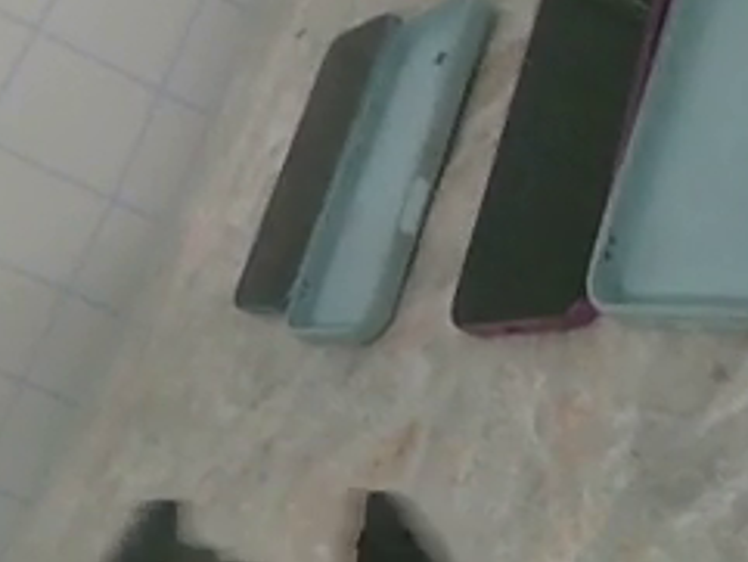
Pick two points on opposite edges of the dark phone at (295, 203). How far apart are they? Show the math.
Actual size ≈ 14.7 cm
Opposite edges: (253, 311), (368, 22)
Size in the image = √((368 - 253)² + (311 - 22)²) = 311 px
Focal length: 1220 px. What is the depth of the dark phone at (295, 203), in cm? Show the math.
Distance from the camera = focal length × actual size / size in the image = 1220 × 14.7 / 311 = 57.7 cm
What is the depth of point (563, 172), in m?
0.374
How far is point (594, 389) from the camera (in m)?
0.324
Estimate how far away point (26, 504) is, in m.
0.805
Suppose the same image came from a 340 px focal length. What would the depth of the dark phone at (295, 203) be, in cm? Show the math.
Distance from the camera = focal length × actual size / size in the image = 340 × 14.7 / 311 = 16.1 cm
